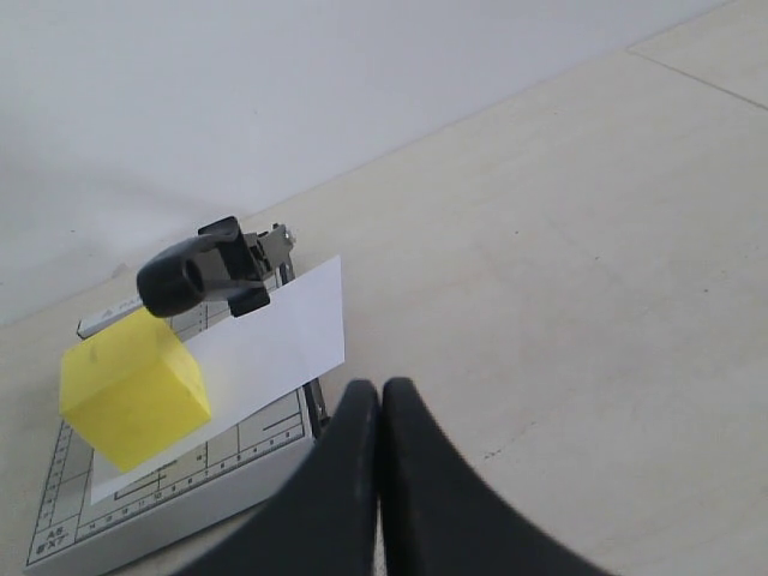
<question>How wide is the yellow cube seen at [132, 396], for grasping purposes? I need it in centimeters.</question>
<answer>7.8</answer>
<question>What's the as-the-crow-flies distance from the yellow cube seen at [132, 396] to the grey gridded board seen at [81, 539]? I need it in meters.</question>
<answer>0.081</answer>
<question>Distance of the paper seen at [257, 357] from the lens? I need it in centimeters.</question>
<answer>39.3</answer>
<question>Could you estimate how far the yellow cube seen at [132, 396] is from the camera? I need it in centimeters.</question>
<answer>33.3</answer>
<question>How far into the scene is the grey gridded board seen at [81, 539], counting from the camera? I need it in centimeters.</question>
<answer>32.6</answer>
